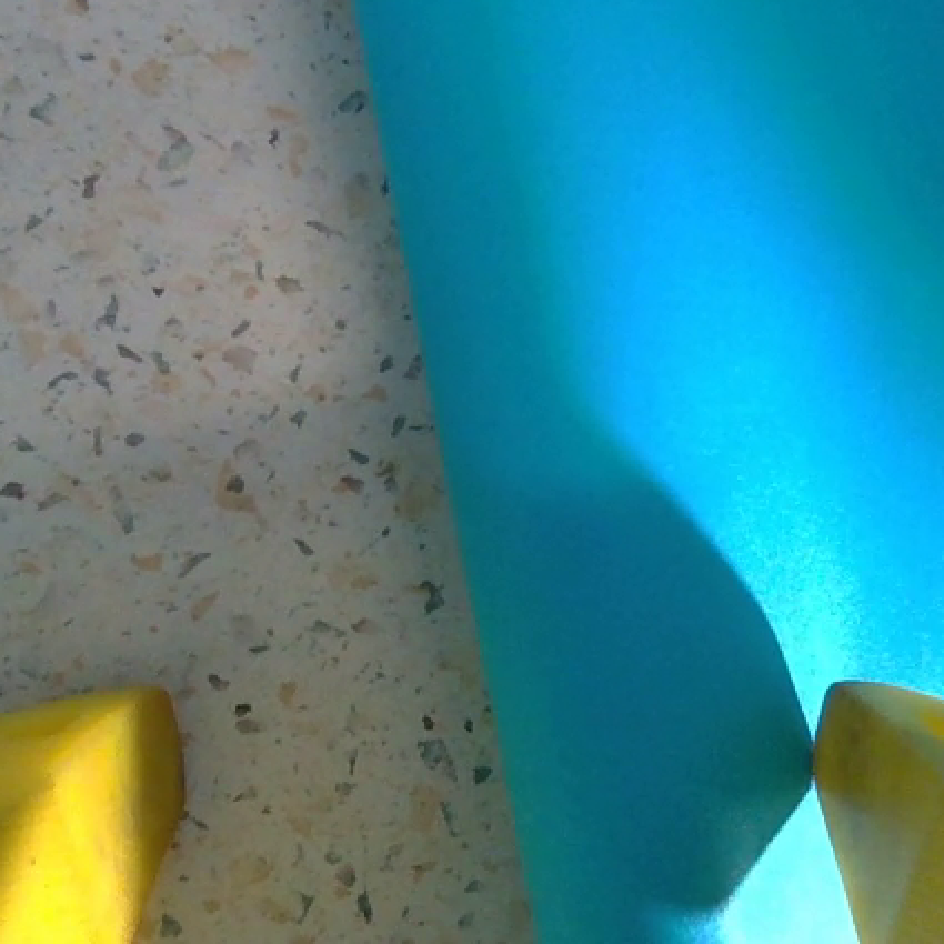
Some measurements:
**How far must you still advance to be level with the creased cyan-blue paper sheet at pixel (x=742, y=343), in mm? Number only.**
27

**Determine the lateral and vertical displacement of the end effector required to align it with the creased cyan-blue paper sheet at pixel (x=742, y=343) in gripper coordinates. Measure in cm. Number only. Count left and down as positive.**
(-2.9, -3.4)

